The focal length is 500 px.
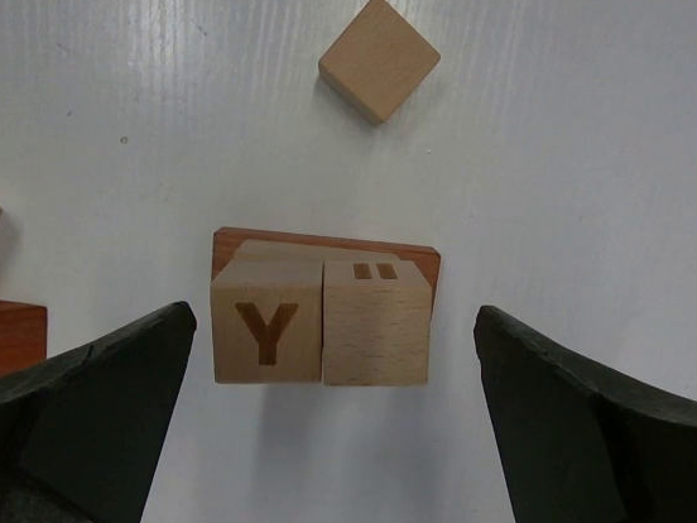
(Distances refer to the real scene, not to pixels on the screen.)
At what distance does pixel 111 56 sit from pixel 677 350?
271 millimetres

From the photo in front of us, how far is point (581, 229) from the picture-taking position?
21.0cm

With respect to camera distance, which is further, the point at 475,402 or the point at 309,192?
the point at 475,402

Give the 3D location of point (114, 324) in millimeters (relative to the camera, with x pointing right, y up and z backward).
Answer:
(-100, -27, -212)

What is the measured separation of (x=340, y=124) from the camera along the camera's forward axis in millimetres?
196

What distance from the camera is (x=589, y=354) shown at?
0.223 m

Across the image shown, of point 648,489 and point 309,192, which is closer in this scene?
point 648,489

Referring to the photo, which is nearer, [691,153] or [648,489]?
[648,489]

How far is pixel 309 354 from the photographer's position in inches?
5.42

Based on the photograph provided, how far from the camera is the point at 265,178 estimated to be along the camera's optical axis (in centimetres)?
20.0

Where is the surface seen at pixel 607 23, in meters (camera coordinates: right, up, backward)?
(0.102, 0.093, -0.191)

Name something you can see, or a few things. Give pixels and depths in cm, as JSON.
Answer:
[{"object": "tower", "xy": [323, 313], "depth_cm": 13.6}]

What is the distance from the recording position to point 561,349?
0.106m

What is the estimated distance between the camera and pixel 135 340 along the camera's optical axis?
11.3cm

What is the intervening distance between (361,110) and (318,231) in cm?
5.2

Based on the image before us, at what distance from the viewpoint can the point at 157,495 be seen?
0.759 ft

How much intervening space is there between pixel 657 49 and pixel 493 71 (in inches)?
2.63

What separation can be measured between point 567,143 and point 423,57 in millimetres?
77
